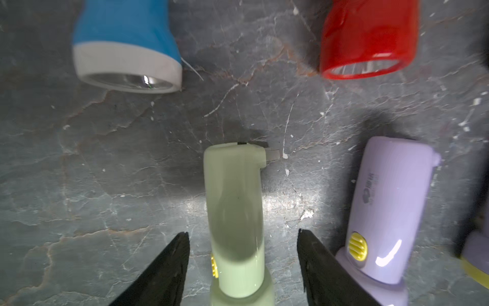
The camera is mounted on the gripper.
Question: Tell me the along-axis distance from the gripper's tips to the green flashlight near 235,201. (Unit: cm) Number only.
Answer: 1.3

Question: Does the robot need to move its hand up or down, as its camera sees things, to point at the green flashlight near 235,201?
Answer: up

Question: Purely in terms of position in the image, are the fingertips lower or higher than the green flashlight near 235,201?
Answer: lower

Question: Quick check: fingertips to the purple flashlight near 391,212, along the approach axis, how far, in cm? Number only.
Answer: 1.5

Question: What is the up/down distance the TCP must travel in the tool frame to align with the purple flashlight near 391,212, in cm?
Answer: 0.6 up

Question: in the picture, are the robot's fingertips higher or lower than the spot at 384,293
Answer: higher

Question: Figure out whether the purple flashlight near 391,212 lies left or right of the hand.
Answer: right

